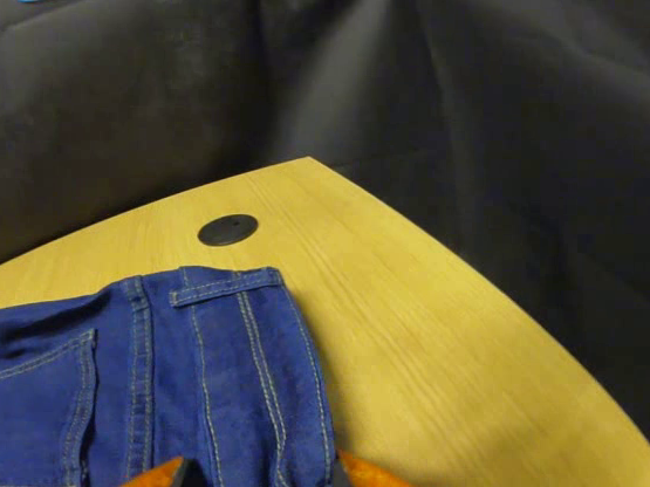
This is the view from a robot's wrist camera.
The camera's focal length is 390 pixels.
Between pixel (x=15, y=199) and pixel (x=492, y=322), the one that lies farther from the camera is pixel (x=15, y=199).
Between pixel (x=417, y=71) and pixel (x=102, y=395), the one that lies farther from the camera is pixel (x=417, y=71).
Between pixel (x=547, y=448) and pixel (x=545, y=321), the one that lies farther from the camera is pixel (x=545, y=321).
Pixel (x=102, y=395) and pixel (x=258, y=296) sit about eleven centimetres from each other.
